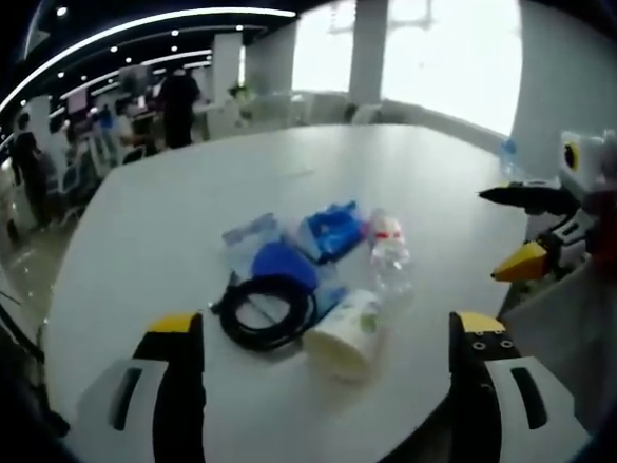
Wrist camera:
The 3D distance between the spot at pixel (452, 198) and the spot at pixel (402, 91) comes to 243 cm.
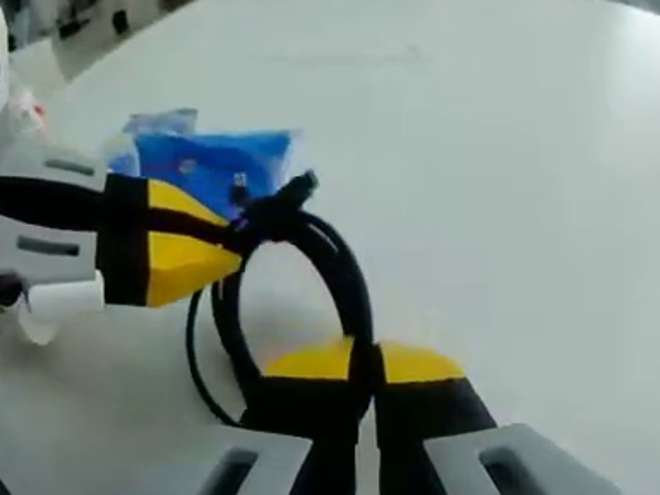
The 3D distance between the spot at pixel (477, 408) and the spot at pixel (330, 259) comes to 10 cm.
